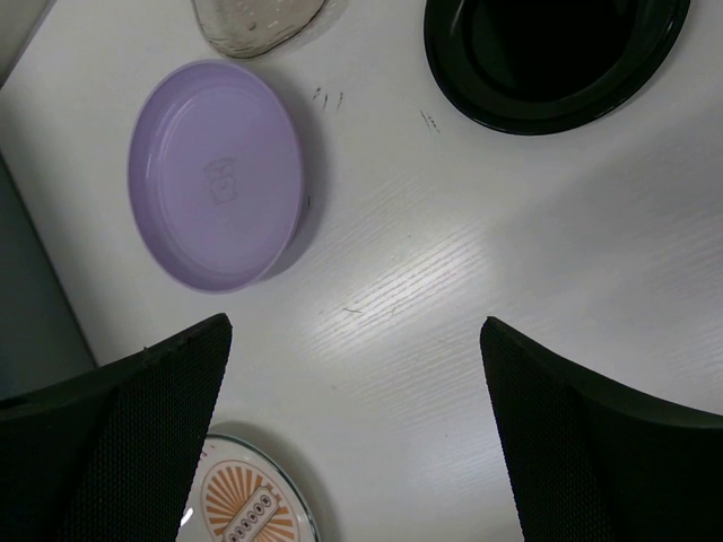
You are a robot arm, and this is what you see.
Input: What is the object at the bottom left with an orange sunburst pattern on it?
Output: It is a white plate or dish with a dark green rim.
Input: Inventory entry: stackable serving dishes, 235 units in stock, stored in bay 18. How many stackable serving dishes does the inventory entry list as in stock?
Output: The entry lists 235 units in stock.
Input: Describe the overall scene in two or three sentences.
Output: Several dishes are spread out on a pale, scuffed surface, seen from above. They include a plain purple one, a glossy black one, a clear one and a white one with an orange design, most of them cut off by the edge of the view. Two dark gripper fingers reach in from the lower left and lower right.
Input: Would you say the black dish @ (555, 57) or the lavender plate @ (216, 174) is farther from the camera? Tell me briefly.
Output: Looks like the lavender plate.
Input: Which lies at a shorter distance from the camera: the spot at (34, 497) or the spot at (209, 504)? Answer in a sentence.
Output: The nearer one is the spot at (34, 497).
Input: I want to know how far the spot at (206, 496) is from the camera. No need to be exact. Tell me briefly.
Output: Roughly 459 millimeters from the viewpoint.
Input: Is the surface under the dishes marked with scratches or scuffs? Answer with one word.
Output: Yes
